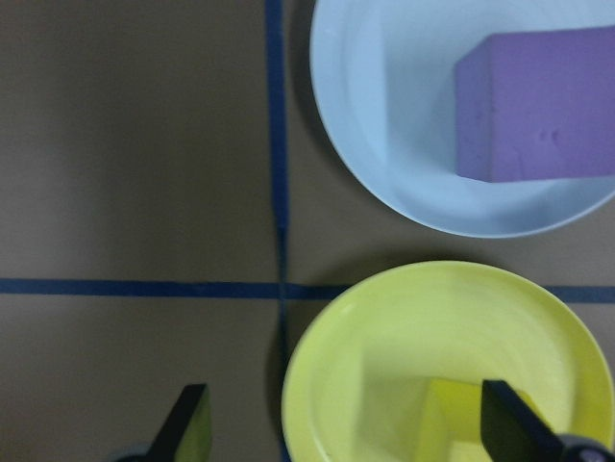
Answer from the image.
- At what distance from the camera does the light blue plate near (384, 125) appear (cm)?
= 24.9
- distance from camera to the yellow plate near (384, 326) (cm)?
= 26.5
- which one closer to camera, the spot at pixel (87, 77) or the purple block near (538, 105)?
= purple block near (538, 105)
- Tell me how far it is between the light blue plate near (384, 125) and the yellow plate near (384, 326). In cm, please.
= 11.7
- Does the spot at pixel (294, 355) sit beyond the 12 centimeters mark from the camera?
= yep
